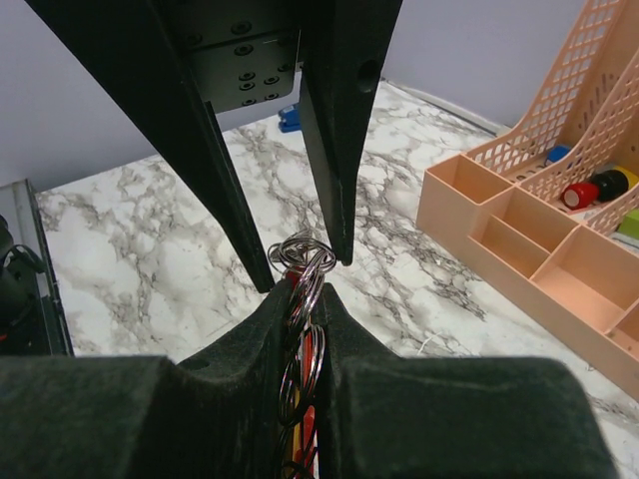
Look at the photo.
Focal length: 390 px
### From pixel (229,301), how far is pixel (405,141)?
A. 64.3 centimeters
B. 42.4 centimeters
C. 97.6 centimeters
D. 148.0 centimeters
B

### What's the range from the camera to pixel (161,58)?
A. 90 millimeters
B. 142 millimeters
A

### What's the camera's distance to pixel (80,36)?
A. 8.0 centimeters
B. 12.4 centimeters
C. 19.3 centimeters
A

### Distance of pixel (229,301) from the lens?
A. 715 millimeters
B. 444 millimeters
B

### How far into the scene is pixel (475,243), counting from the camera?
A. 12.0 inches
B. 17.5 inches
B

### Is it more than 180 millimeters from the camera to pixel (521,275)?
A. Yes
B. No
A

